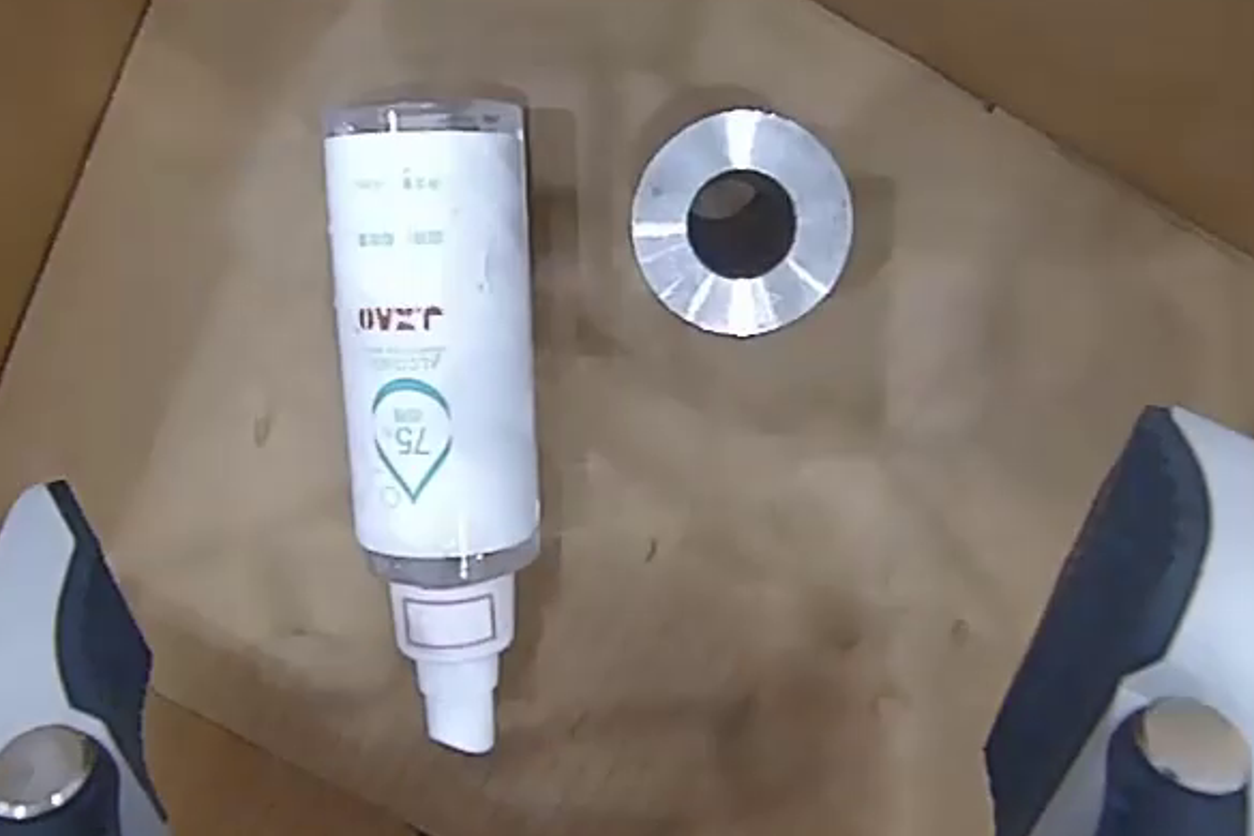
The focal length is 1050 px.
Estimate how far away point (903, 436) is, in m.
0.24
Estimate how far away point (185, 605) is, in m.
0.26
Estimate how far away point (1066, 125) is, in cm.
20.9
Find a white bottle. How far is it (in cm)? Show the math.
Position in the image: (431, 365)
Edges: (423, 101), (448, 750)
Span in pixels = sqrt((448 - 423)^2 + (750 - 101)^2) = 649 px
Actual span: about 13.7 cm
Distance = focal length * actual span / span in pixels = 1050 * 13.7 / 649 = 22.2 cm
